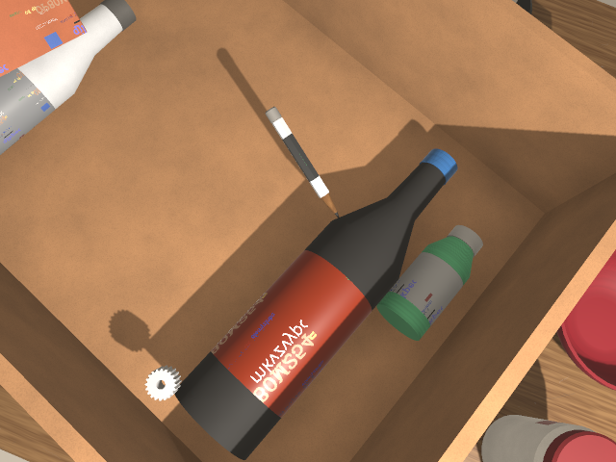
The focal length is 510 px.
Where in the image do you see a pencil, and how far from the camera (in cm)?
[300, 158], 41.5 cm

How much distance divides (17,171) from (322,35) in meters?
0.329

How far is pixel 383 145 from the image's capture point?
1.671 ft

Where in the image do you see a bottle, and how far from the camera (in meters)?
(430,283), 0.428 meters

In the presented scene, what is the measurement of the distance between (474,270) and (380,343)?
0.114 metres

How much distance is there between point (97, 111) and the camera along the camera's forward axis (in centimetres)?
49.6

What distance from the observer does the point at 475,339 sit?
1.265 ft

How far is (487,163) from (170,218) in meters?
0.312

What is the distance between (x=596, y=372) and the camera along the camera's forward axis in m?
0.454

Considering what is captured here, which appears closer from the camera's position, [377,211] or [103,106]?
[377,211]

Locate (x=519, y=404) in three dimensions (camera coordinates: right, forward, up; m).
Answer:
(0.189, 0.457, -0.155)

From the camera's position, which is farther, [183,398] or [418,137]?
[418,137]

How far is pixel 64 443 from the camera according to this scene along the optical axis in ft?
0.873

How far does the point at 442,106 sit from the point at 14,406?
463 mm

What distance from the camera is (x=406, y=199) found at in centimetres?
43.8

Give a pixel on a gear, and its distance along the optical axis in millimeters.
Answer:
[157,385], 372 millimeters

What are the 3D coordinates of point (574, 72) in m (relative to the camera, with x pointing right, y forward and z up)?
(0.187, 0.359, 0.111)

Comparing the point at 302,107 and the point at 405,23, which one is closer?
the point at 405,23

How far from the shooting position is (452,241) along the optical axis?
449mm

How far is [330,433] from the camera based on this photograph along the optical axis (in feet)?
1.425
